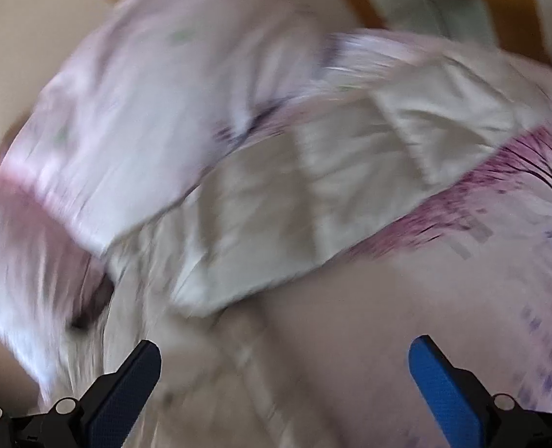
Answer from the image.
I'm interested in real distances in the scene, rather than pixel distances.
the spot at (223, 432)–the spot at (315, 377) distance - 7cm
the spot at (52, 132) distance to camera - 36cm
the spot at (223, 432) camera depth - 15cm
